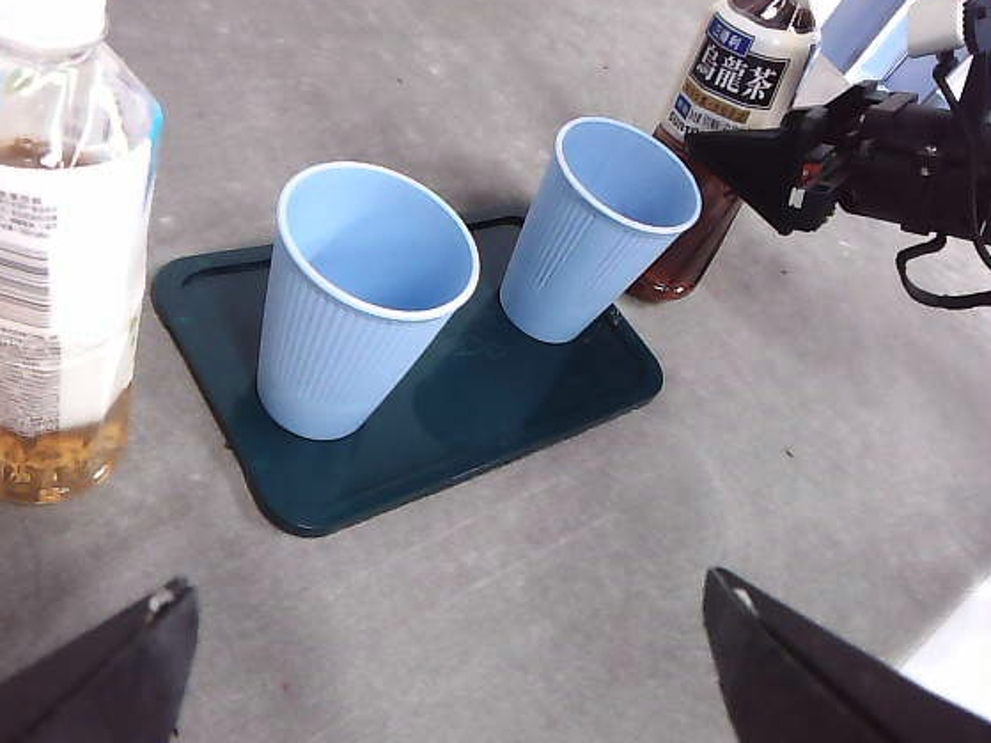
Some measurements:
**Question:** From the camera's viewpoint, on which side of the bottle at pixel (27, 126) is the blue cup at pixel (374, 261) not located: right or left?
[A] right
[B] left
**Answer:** [B] left

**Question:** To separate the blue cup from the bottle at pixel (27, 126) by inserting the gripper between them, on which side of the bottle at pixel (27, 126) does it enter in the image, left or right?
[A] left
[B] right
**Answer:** [B] right

